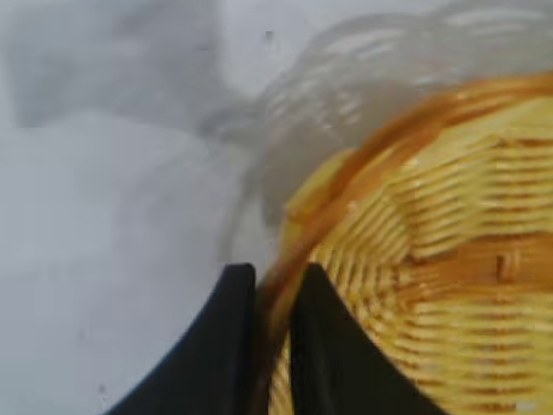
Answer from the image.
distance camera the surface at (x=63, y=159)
14.6 centimetres
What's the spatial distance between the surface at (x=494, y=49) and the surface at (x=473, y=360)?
7.5 centimetres
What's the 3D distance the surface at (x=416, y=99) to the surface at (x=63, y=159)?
8.4 centimetres
